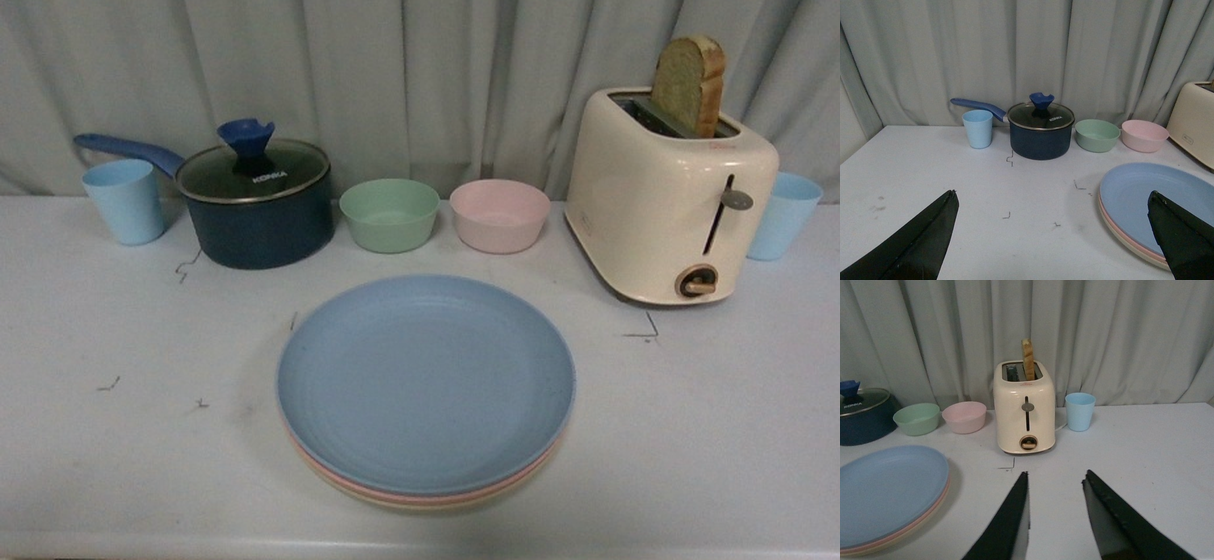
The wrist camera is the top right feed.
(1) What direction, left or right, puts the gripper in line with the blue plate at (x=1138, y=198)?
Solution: right
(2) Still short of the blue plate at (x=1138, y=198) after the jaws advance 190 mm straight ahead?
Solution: yes
